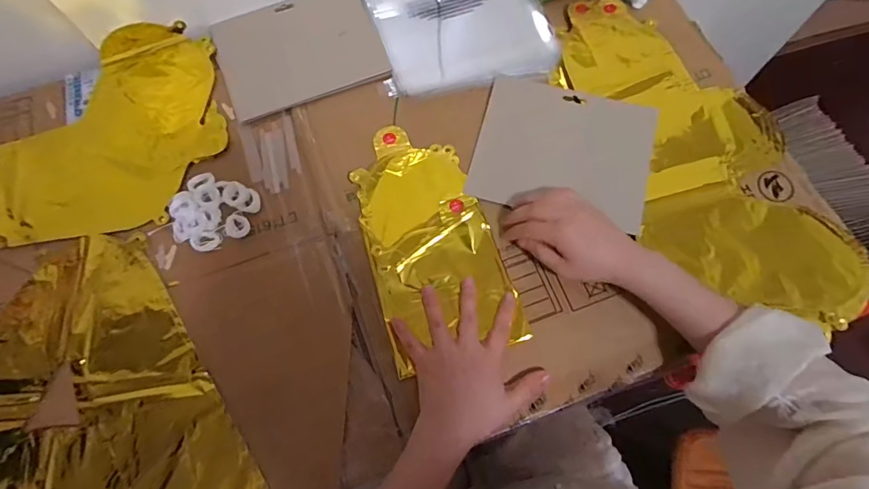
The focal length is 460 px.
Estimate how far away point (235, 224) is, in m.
0.497
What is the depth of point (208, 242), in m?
0.492
